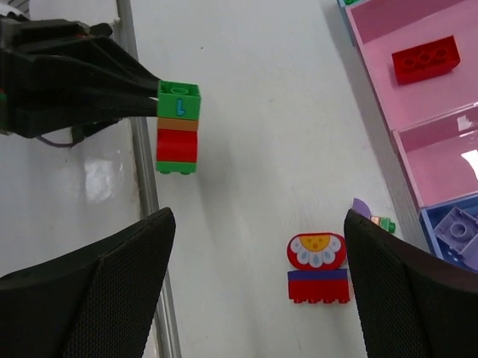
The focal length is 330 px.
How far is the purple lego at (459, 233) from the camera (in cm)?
28.5
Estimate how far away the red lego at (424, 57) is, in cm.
34.9
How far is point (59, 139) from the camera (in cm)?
58.7
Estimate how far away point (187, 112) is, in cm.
25.9
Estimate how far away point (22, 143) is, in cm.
62.6
